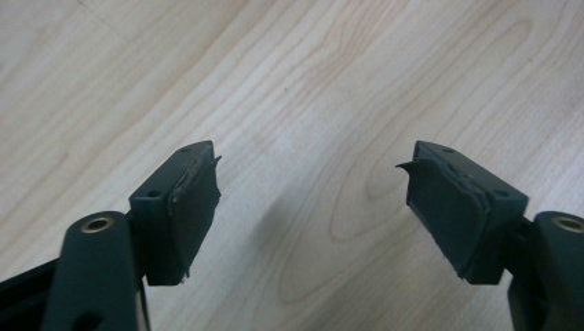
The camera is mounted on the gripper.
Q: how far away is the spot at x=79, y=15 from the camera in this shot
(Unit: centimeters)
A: 18.7 cm
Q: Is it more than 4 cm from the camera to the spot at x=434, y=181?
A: yes
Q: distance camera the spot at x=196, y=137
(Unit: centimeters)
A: 14.1 cm
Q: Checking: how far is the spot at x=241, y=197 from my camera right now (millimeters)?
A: 127 mm
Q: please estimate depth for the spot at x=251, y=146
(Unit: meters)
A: 0.134 m
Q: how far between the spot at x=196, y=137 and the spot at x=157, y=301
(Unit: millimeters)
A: 72 mm
